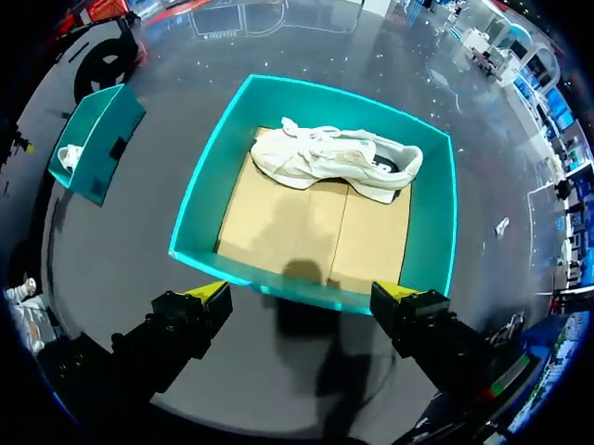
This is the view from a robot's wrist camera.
I want to know how far the spot at pixel column 147, row 178 is from the camera. Report lengths in cm. Tell me briefly.
Depth: 35.6 centimeters.

Need to know if the spot at pixel column 408, row 199 is further from the camera than the shoe at pixel column 325, row 157. Yes or no?
yes

Could you estimate how far the spot at pixel column 258, row 148 is from the camera in cm? Tell me briefly.
Looks like 30.9 centimeters.

The spot at pixel column 453, row 153 vs the spot at pixel column 246, row 223: is the first one farther from the camera? Yes or no?
yes

The spot at pixel column 429, row 182 or the spot at pixel column 392, row 317, farther from camera? Tell me briefly.
The spot at pixel column 429, row 182 is further away.

